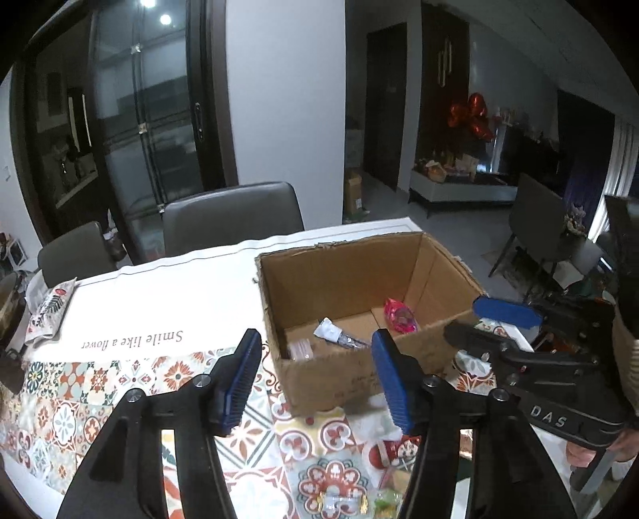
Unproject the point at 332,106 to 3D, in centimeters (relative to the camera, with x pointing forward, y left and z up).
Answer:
(108.0, -8.5, 86.9)

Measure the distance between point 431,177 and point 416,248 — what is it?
6.900ft

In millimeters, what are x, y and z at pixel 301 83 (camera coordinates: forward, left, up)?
(960, 76, 940)

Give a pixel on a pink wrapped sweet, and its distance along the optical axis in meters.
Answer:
(400,315), 0.345 meters

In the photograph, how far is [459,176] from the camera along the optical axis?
2057 millimetres

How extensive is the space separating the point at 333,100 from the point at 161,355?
1310mm

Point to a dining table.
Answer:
(168, 304)

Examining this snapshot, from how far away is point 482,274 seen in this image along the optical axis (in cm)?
156.9

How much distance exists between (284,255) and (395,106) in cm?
286.4

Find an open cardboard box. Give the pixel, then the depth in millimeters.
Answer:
[344, 371], 205 millimeters

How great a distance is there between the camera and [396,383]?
0.269 feet

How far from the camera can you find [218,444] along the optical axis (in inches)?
9.42

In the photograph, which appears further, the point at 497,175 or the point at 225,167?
the point at 497,175

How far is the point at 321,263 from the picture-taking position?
31.0 cm

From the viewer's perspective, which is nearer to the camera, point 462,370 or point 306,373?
point 306,373

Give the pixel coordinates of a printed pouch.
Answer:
(48,315)

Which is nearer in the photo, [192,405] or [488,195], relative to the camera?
[192,405]

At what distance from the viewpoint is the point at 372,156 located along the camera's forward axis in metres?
3.110

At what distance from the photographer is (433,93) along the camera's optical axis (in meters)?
1.730

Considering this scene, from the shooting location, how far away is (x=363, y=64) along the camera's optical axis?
2.437m

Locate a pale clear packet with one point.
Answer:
(300, 349)

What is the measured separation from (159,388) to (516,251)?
245.1 centimetres
